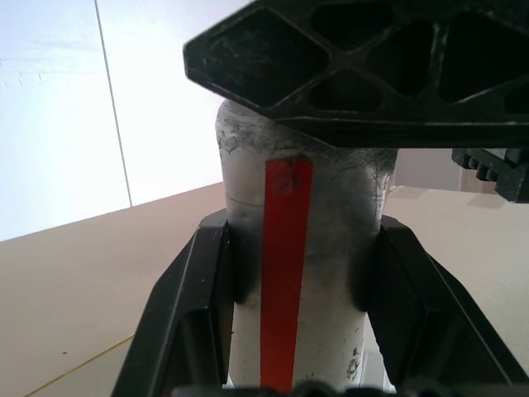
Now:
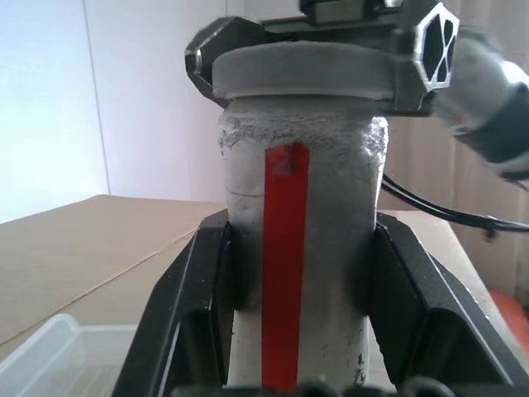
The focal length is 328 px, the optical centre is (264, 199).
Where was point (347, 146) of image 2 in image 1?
moved
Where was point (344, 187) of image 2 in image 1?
moved
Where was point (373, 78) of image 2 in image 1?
moved
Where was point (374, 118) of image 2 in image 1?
moved
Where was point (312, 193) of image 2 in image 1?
moved
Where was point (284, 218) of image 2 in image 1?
moved
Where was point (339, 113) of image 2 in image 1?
moved
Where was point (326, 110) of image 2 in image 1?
moved
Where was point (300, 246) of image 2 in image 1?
moved
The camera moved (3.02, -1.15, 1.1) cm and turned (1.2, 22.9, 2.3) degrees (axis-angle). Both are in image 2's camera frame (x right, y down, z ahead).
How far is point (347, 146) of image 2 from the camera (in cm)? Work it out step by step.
In image 1: it moved, so can't triangulate
Depth by eye ≈ 6.8 cm
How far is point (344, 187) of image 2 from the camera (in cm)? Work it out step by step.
In image 1: it moved, so can't triangulate
Depth by eye ≈ 7.0 cm
